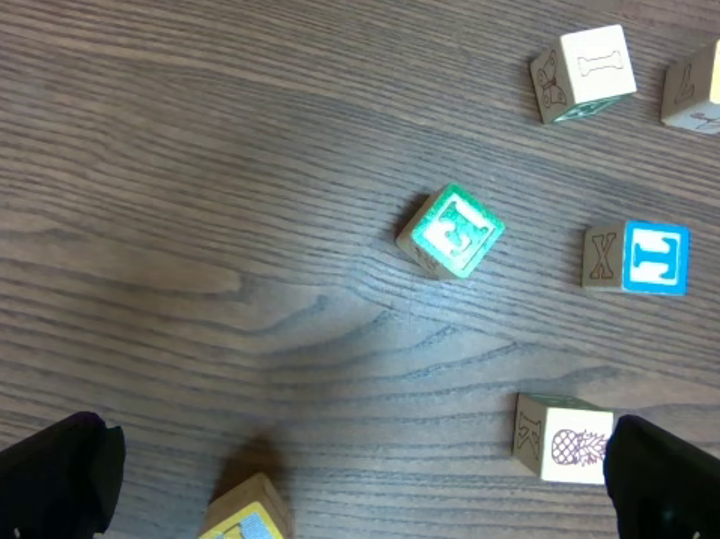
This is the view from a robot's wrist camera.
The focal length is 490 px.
sideways alignment to the blue-faced cube at pixel (x=635, y=251)	right: 4.9 in
the blue-faced cube at pixel (x=635, y=251) forward distance from tips along the tool axis	4.8 in
fingertip-to-green-faced cube at pixel (x=451, y=233) distance	4.9 in
